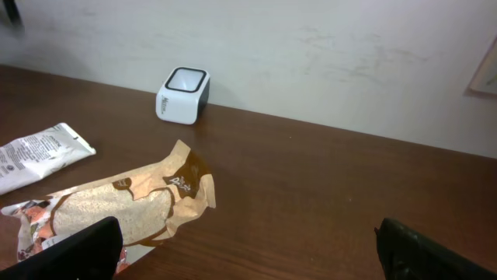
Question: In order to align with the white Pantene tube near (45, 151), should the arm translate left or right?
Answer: Left, judging by the image.

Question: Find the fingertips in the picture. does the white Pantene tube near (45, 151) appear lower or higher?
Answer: In the picture, the white Pantene tube near (45, 151) appears higher than the fingertips.

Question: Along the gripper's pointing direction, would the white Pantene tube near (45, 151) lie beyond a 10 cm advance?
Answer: Yes.

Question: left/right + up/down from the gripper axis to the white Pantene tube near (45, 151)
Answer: Move 28.4 cm to the left and 9.0 cm down.

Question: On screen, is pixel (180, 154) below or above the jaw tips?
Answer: In the frame, pixel (180, 154) is above the jaw tips.

